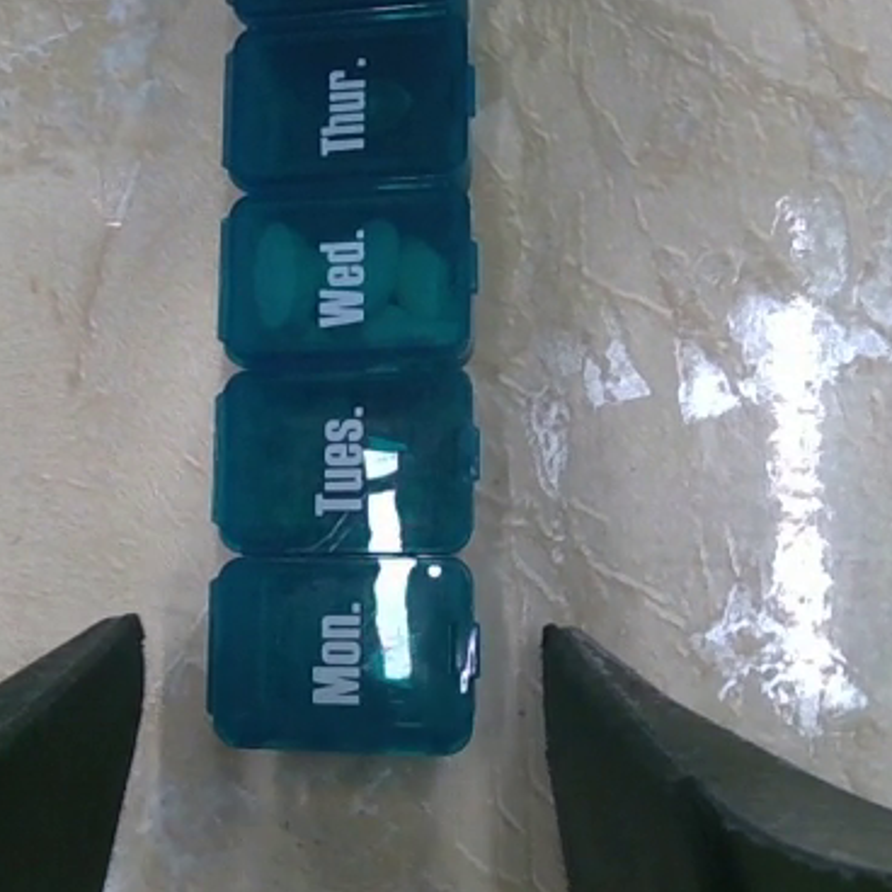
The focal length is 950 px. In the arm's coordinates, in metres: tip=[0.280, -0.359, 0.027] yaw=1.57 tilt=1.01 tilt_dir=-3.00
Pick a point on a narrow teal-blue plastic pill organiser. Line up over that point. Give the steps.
Narrow teal-blue plastic pill organiser: at (342, 641)
Where the gripper would land: (341, 653)
Gap right in the picture: about 0.002 m
Gap up in the picture: about 0.002 m
Picture right, in the arm's axes = (cos(yaw), sin(yaw)) = (cos(1.57), sin(1.57)) = (0.001, 1.000)
Picture up, in the arm's axes = (-sin(yaw), cos(yaw)) = (-1.000, 0.001)
Move = gap right * picture right + gap up * picture up = 0.002 * (0.001, 1.000) + 0.002 * (-1.000, 0.001) = (-0.002, 0.002) m
New position = tip + move = (0.280, -0.359) + (-0.002, 0.002) = (0.278, -0.357) m
Distance to move = sqrt((-0.002)^2 + 0.002^2) = 0.003 m
Lined up to begin with (within 0.02 m)? 0.003 < 0.02, so yes
